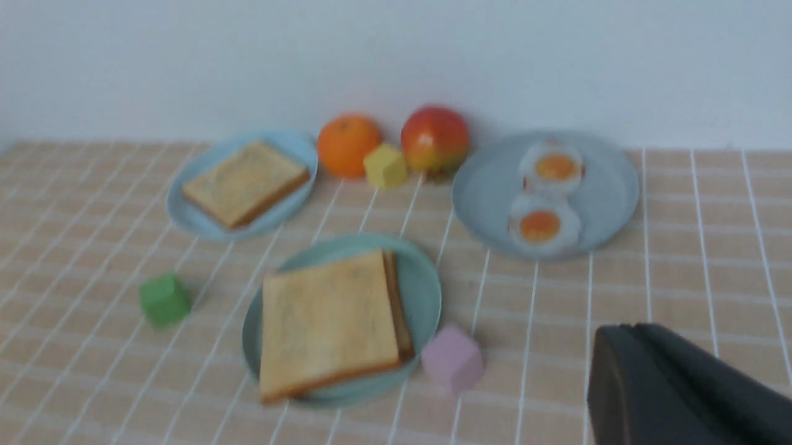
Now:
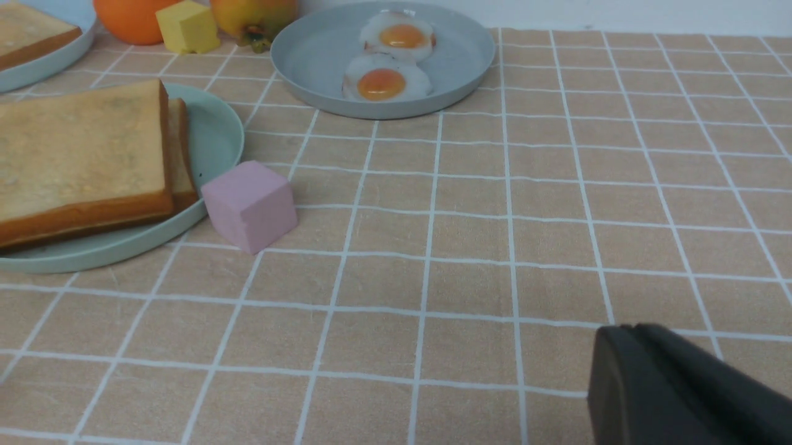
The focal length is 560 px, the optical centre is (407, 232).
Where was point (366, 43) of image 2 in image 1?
[525, 178]
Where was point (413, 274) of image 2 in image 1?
[575, 430]
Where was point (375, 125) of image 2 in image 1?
[536, 266]
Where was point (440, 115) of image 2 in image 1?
[591, 256]
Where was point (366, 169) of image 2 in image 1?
[532, 316]
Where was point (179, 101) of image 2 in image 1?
[390, 253]
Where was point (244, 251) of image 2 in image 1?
[449, 396]
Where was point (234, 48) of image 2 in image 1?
[419, 179]
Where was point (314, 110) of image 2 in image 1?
[486, 251]
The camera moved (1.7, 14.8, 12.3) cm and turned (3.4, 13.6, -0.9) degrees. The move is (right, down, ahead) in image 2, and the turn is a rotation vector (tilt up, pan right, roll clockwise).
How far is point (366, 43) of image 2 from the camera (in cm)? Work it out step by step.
Same point in image 1: (525, 178)
Lens distortion: small
With the camera's turn undone = (525, 178) rotated by (-3.4, -13.6, 0.9) degrees = (391, 213)
Parallax in y = 213 - 43 = 170 px
Pixels from centre = 213 - 232 = -19 px
Depth = (focal length · move down - pixels from centre · move ahead) / parallax = (560 · 14.8 - (-19) · 12.3) / 170 = (8288 - (-233.7)) / 170 = 8521.7 / 170 = 50.1 cm
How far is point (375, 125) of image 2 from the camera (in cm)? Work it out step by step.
Same point in image 1: (536, 266)
Lens distortion: small
With the camera's turn undone = (536, 266) rotated by (-3.4, -13.6, 0.9) degrees = (400, 299)
Parallax in y = 299 - 125 = 174 px
Pixels from centre = 299 - 232 = 67 px
Depth = (focal length · move down - pixels from centre · move ahead) / parallax = (560 · 14.8 - 67 · 12.3) / 174 = (8288 - 824.1) / 174 = 7463.9 / 174 = 42.9 cm
